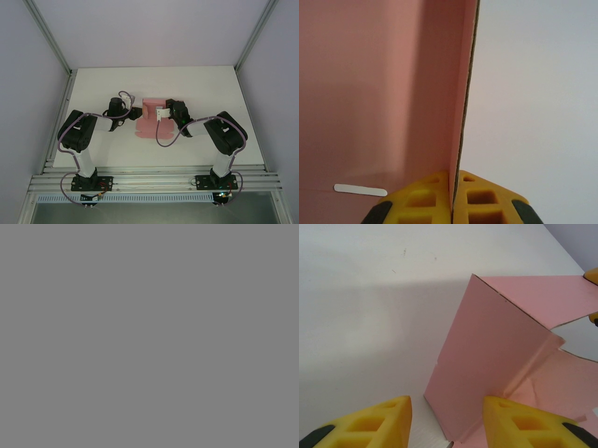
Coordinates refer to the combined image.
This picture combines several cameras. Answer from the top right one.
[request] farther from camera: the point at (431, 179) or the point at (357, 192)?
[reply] The point at (357, 192)
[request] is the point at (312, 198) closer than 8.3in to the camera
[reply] Yes
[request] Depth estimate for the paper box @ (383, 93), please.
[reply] Approx. 4.7in
